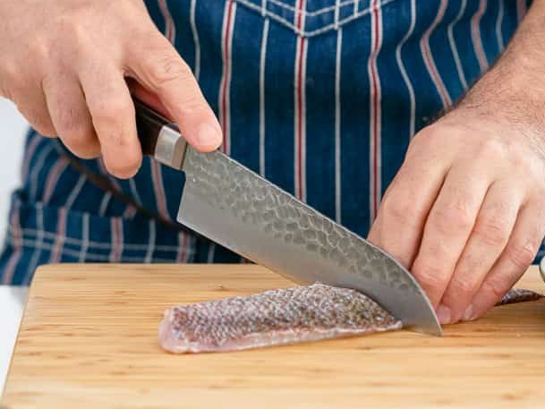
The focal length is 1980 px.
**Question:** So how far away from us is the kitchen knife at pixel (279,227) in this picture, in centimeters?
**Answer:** 124.6

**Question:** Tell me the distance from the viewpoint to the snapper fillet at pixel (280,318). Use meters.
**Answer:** 1.165

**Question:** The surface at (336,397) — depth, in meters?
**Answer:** 1.080

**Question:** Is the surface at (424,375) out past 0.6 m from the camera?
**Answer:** yes

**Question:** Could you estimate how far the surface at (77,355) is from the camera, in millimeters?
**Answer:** 1135

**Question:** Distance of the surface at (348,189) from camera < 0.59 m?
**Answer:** no

